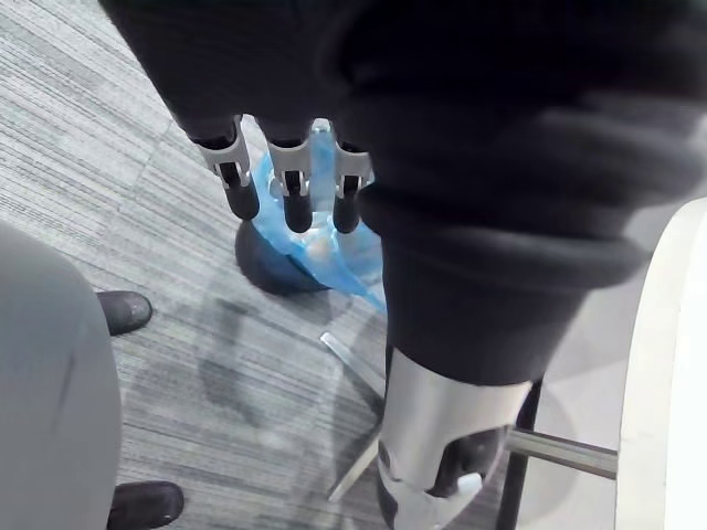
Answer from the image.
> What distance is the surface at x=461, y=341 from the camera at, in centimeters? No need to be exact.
7 centimeters, roughly.
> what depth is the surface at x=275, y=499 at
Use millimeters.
600 millimeters from the camera.
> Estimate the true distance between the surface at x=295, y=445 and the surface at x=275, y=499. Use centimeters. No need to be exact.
The distance is about 9 centimeters.
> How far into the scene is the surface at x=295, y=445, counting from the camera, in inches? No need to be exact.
Roughly 25 inches.
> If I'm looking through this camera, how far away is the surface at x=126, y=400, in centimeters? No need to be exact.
That's 50 centimeters.
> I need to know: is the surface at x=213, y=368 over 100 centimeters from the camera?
No.
